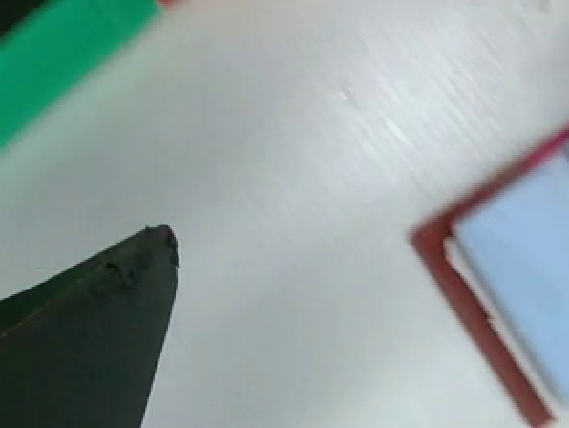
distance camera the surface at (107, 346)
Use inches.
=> 4.8 in.
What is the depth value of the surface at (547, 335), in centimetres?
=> 31.5 cm.
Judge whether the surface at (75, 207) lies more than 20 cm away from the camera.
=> Yes.
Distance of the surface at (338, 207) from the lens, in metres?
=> 0.314 m.
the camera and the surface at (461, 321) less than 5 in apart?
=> No.
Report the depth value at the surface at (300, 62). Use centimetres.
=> 30.9 cm.
